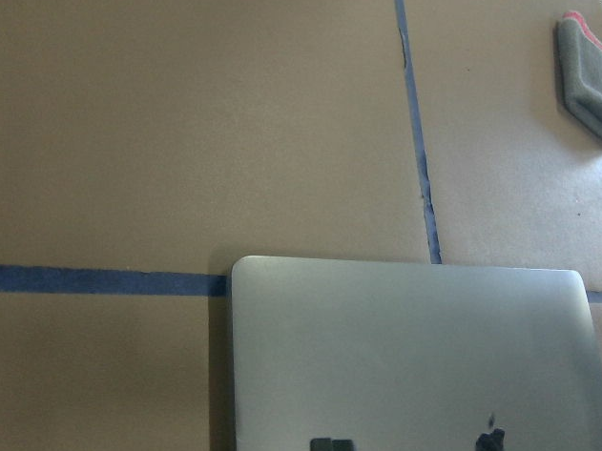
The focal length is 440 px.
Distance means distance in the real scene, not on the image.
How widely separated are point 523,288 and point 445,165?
0.104 meters

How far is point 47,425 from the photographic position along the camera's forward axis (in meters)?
0.156

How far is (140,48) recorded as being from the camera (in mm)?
213

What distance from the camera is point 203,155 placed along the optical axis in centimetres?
21.6

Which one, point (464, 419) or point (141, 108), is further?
point (464, 419)

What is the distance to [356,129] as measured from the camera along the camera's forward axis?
0.278 meters

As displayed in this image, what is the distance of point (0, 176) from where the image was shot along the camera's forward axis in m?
0.168

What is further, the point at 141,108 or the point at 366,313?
the point at 366,313

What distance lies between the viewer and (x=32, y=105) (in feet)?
0.594

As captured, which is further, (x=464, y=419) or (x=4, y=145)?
(x=464, y=419)

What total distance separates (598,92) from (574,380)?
29.0 centimetres

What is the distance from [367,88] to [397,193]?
73mm

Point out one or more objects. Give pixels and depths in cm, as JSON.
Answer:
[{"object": "lid", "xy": [407, 358], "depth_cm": 24.1}]

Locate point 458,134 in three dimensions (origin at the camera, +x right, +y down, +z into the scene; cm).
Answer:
(11.9, -6.8, 33.5)

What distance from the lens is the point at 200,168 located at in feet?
0.702

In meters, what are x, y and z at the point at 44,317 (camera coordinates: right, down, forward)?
(-0.095, 0.034, 0.164)

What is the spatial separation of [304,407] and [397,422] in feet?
0.188

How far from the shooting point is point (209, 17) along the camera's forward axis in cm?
24.0
